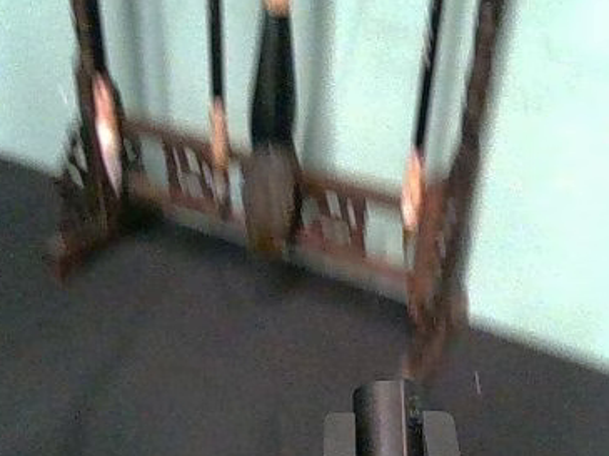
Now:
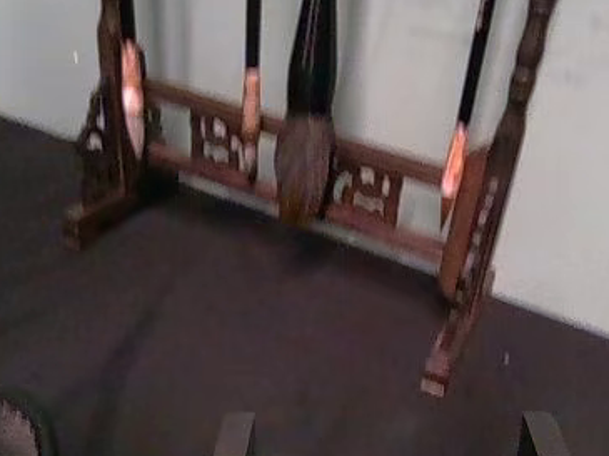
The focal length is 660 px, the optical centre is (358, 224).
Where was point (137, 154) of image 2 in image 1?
[115, 186]
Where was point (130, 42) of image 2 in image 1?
[102, 77]
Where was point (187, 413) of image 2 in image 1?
[154, 440]
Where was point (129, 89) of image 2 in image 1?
[102, 122]
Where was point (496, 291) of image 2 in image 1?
[469, 317]
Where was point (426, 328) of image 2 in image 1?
[396, 354]
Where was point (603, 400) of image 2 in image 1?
[572, 421]
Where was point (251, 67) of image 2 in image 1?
[217, 100]
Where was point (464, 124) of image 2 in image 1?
[419, 151]
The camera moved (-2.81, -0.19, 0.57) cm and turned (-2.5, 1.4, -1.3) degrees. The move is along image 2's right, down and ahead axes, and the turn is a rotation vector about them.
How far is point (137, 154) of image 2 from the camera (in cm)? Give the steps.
Match in image 1: (115, 186)
Lens distortion: small
With the camera's turn undone = (115, 186) rotated by (2.5, -1.4, 1.3) degrees = (97, 151)
Parallax in x = 97 - 137 = -40 px
Pixels from centre = 97 - 358 = -261 px
Depth = (focal length * move right - pixels from centre * move ahead) / parallax = (660 * (-2.81) - (-261) * 0.57) / (-40) = (-1854.6 - (-148.77)) / (-40) = -1705.83 / (-40) = 42.6 cm
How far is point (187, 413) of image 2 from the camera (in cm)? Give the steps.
Match in image 1: (154, 440)
Lens distortion: small
With the camera's turn undone = (154, 440) rotated by (2.5, -1.4, 1.3) degrees = (134, 405)
Parallax in x = 134 - 187 = -53 px
Pixels from centre = 134 - 358 = -224 px
Depth = (focal length * move right - pixels from centre * move ahead) / parallax = (660 * (-2.81) - (-224) * 0.57) / (-53) = (-1854.6 - (-127.68)) / (-53) = -1726.92 / (-53) = 32.6 cm
